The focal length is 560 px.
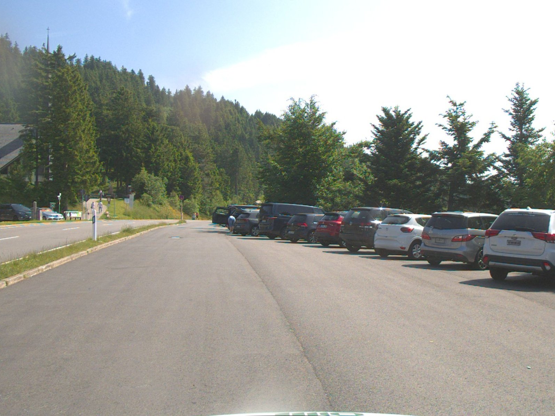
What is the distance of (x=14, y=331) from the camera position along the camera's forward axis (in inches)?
267

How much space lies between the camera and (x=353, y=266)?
1505 centimetres

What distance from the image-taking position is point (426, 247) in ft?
53.3

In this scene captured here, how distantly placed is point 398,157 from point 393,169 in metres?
0.75

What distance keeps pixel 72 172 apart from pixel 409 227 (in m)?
64.7

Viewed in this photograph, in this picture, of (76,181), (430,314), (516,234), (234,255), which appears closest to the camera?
(430,314)

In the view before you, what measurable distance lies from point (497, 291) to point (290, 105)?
100 ft

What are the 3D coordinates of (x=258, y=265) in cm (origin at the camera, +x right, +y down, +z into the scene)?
(-48, 143, 1469)

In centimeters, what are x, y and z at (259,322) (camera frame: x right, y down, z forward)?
(-24, 144, 742)

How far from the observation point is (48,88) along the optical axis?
76594mm

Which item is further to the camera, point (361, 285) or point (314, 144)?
point (314, 144)

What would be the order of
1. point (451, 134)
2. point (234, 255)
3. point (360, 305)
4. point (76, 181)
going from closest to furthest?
point (360, 305) < point (234, 255) < point (451, 134) < point (76, 181)

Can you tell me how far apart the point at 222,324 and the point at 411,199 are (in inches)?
1053

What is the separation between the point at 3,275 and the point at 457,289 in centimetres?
876

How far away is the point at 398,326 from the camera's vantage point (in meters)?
7.36

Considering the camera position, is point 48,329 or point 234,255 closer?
point 48,329

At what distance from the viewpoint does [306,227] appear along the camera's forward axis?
88.0ft

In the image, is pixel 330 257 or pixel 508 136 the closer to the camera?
pixel 330 257

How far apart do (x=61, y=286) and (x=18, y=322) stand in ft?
10.4

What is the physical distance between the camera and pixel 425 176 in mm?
32905

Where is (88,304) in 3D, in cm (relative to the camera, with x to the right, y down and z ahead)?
(-291, 141, 870)

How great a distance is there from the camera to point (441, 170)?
31883 millimetres

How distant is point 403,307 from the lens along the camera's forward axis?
877cm
